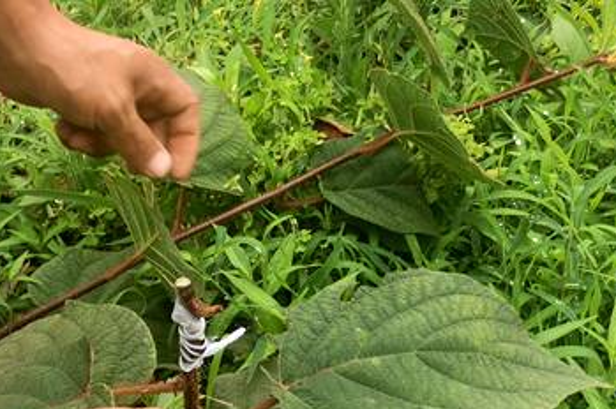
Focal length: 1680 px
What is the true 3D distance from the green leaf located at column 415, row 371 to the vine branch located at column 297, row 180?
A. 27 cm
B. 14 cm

A. 27 cm

